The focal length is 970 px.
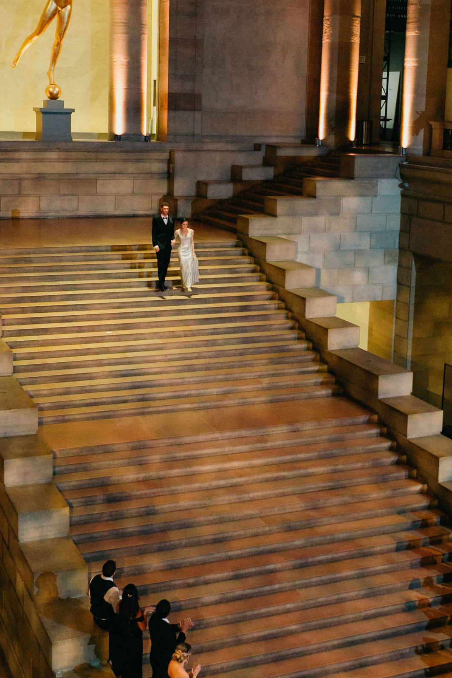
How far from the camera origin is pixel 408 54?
18773 millimetres

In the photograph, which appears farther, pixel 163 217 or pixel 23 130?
pixel 23 130

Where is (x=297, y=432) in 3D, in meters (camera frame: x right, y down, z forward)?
(0.96, 1.25, 13.11)

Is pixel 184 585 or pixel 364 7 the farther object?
pixel 364 7

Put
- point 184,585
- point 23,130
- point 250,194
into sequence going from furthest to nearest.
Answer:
point 23,130, point 250,194, point 184,585

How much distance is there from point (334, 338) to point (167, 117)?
28.8 ft

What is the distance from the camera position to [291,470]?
1239 cm

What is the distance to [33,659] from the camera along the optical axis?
33.1ft

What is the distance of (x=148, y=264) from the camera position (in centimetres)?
1657

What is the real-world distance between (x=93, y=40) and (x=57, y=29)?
435 centimetres

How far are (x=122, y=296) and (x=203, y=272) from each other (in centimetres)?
167

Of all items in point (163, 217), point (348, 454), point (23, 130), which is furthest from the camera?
point (23, 130)

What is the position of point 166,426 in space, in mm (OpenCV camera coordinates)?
(-778, 1135, 12733)

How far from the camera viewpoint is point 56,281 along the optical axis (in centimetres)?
1554

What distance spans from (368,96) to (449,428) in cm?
1146

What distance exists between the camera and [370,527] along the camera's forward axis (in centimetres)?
1175

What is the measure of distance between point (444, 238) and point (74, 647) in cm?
1109

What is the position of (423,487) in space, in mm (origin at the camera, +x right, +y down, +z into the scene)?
(2555, 1912, 12568)

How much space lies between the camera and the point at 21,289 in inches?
598

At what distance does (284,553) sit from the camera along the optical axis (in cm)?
1124

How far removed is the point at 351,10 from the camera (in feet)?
71.2

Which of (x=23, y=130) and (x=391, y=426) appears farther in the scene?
(x=23, y=130)

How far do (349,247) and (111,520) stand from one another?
9249 mm
